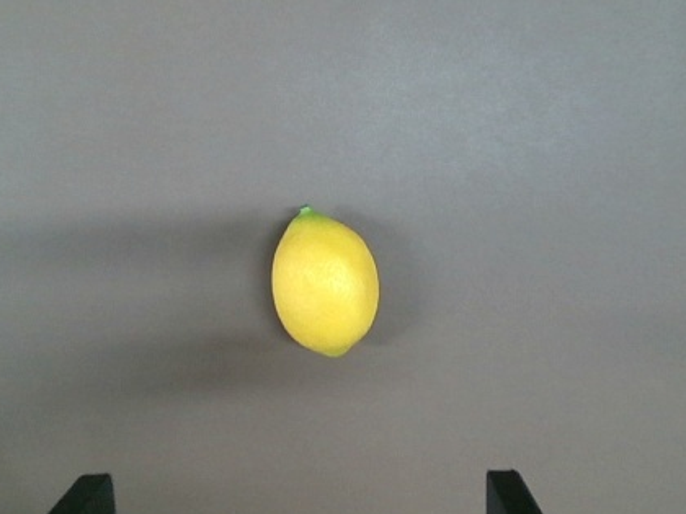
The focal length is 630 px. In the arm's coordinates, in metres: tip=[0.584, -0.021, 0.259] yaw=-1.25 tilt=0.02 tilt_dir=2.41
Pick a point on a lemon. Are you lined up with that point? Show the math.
Lemon: pixel (324, 273)
Going straight down, the gripper lands at: (326, 311)
Offset right in the image ≈ -0.001 m
Offset up in the image ≈ 0.022 m
Image right, in the arm's axes = (cos(yaw), sin(yaw)) = (cos(-1.25), sin(-1.25)) = (0.315, -0.949)
Image up, in the arm's axes = (-sin(yaw), cos(yaw)) = (0.949, 0.315)
Move = offset right × image right + offset up × image up = -0.001 × (0.315, -0.949) + 0.022 × (0.949, 0.315) = (0.021, 0.008) m
New position = tip + move = (0.584, -0.021) + (0.021, 0.008) = (0.605, -0.013) m
Length of the move = √(0.021² + 0.008²) = 0.022 m
Lined up (within 0.02 m)? 0.022 ≥ 0.02, so no
